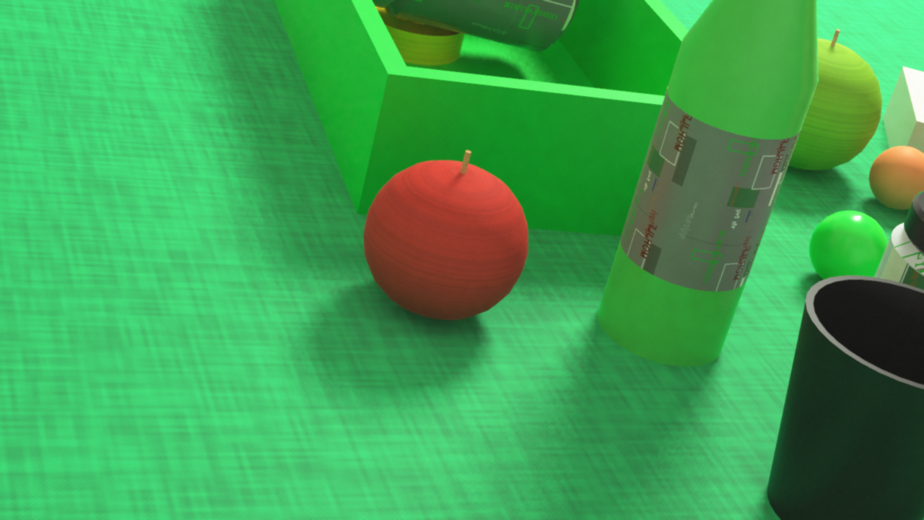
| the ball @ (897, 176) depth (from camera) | 91.7 centimeters |
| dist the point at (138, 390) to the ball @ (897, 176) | 49.2 centimeters |
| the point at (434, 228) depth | 66.8 centimeters |
